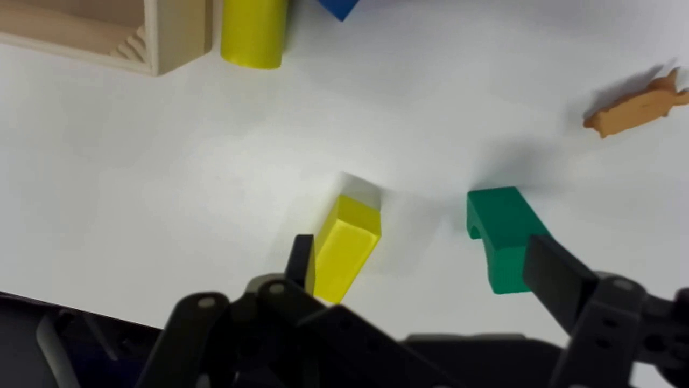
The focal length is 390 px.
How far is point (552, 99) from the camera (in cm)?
21.4
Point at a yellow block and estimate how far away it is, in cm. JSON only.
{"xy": [254, 18], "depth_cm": 17.6}
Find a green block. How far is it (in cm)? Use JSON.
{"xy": [503, 221], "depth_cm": 21.1}
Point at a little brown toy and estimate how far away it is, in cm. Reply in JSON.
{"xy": [644, 105], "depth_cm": 20.0}
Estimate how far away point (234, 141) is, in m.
0.23
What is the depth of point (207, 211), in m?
0.26
